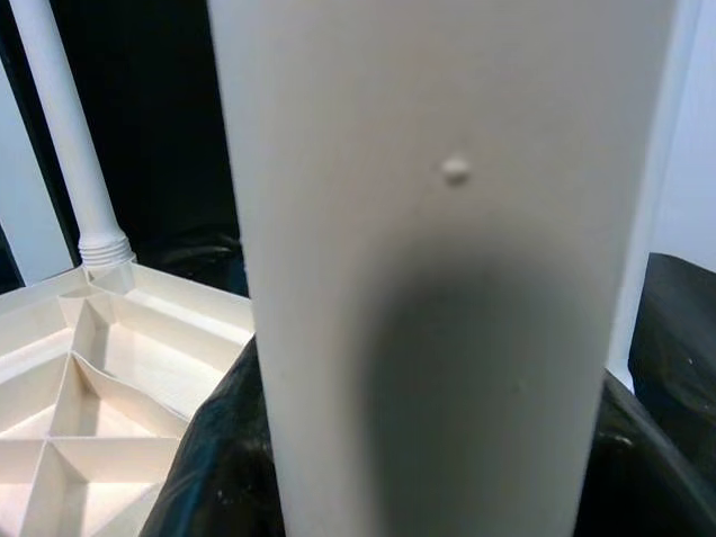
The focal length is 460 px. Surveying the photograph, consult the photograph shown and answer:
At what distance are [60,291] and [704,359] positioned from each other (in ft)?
2.049

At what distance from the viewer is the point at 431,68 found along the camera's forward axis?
4.0 centimetres

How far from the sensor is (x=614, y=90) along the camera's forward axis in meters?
0.044

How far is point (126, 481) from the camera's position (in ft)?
0.916

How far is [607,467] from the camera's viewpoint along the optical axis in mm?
62

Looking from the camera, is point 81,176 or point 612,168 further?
point 81,176

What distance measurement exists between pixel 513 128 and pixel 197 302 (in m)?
0.436

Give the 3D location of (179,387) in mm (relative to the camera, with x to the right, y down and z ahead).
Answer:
(-139, 93, 354)

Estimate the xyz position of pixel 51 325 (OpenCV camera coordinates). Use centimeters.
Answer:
(-29.9, 5.6, 44.1)

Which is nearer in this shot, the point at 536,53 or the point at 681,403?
the point at 536,53

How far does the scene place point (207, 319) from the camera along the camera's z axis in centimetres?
43.2

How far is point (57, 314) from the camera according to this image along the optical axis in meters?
0.448

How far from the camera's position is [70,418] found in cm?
31.3

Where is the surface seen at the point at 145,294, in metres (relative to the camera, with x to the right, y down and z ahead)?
(-0.225, 0.027, 0.481)

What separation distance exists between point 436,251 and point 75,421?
360 mm

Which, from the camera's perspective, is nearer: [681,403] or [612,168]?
[612,168]

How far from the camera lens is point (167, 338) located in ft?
1.364

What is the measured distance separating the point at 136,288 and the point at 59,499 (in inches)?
10.32

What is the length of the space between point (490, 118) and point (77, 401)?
1.262 feet

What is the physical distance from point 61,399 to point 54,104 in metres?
0.290

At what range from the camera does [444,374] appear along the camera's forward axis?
0.051 metres
